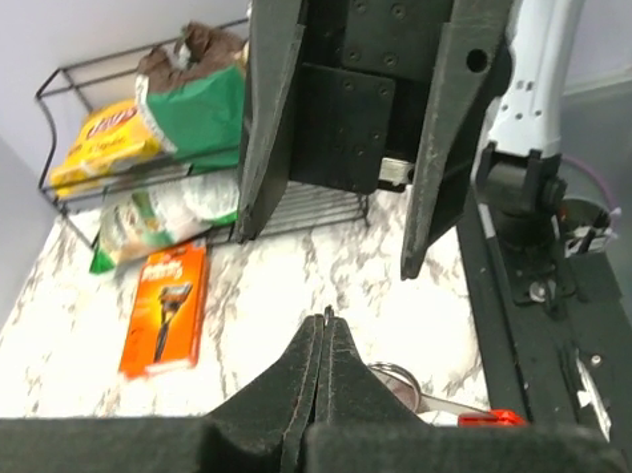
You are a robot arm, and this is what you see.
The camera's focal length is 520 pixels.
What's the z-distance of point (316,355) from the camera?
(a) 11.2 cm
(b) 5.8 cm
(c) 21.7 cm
a
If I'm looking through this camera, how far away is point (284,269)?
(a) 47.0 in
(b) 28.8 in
b
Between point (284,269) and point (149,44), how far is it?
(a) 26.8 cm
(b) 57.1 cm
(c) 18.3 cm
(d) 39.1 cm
d
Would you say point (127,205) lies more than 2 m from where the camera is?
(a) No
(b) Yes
a
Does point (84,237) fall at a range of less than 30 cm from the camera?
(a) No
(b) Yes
a
